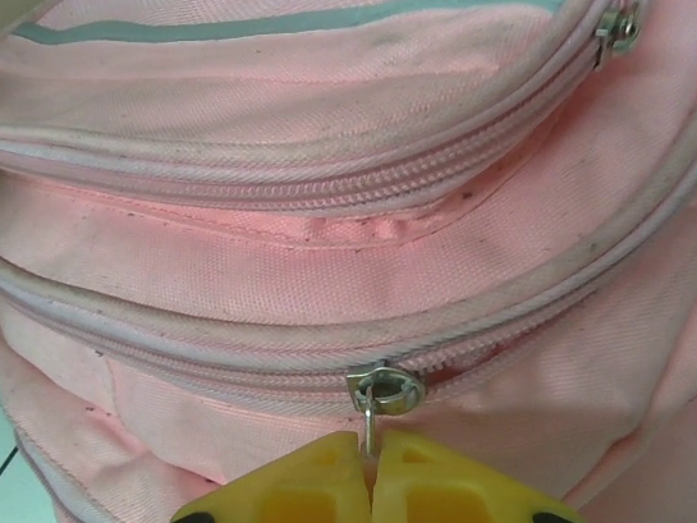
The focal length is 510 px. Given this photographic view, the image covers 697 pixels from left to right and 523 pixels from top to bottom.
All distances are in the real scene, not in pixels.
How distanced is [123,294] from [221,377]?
3.2 cm

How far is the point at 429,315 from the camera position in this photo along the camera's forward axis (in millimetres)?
94

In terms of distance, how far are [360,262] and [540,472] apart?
5.9 cm

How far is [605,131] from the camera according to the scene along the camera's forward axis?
10.6 cm

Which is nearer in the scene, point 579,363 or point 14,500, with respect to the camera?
point 579,363

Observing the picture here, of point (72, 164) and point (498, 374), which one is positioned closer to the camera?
point (498, 374)

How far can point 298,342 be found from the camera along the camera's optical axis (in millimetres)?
98

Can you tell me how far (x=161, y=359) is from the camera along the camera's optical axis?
0.378 ft

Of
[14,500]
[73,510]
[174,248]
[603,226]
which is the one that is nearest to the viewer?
[603,226]

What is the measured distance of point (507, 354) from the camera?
0.321 ft

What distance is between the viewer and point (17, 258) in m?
0.144

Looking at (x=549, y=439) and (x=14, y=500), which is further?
(x=14, y=500)

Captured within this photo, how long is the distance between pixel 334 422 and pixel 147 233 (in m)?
0.065

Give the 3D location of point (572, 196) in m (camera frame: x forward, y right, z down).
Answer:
(0.100, 0.045, -0.013)

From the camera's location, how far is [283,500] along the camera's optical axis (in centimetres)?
7.0

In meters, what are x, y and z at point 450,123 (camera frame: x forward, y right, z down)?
(0.091, 0.018, -0.025)

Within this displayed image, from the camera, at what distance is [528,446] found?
0.337 ft

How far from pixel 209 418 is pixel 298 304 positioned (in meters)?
0.042

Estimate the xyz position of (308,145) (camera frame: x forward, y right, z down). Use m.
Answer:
(0.097, -0.007, -0.022)

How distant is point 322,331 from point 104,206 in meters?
0.078

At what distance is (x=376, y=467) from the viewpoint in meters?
0.075

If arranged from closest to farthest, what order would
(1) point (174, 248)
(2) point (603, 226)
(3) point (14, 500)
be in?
(2) point (603, 226) < (1) point (174, 248) < (3) point (14, 500)

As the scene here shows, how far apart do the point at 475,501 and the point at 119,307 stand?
0.293 feet
